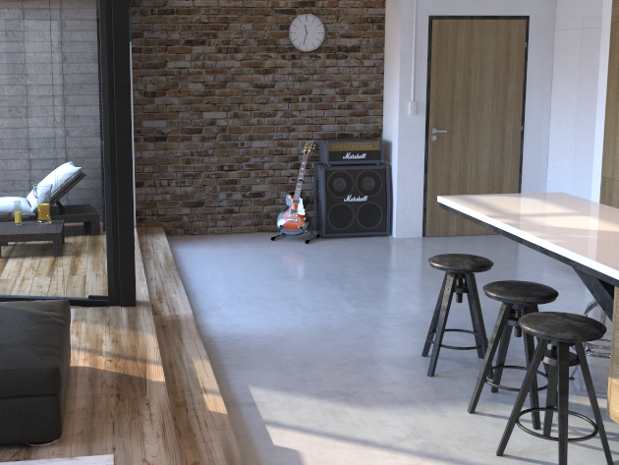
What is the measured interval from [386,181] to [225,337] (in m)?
3.53

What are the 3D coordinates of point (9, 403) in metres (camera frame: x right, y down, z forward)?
(-1.19, 0.68, 3.41)

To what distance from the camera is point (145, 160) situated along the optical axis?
27.4 feet

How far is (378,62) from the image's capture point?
8.69 metres

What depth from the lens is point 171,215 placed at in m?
8.52

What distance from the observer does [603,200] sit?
690 centimetres

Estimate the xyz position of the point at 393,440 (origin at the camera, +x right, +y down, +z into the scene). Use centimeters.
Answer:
(38, 96, 412)

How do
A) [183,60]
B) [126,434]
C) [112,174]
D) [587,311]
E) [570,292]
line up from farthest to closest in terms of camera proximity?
1. [183,60]
2. [570,292]
3. [112,174]
4. [587,311]
5. [126,434]

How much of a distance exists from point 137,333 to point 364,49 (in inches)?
183

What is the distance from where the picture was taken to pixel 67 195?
17.6 ft

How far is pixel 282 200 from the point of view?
8.74 m

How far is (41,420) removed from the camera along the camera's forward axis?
3.45m

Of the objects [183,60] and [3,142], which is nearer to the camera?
[3,142]

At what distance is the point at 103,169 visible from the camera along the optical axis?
5.32 meters

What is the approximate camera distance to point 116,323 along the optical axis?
16.7ft

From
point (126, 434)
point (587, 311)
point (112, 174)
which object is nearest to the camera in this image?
point (126, 434)

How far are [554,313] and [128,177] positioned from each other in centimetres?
265

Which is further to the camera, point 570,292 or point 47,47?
point 570,292

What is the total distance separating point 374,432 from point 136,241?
12.2 feet

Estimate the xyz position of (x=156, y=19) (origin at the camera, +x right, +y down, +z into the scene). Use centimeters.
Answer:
(-145, -202, 810)

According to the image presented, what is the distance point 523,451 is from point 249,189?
505 centimetres

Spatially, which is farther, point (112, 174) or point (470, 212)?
point (112, 174)

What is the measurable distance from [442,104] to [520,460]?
500cm
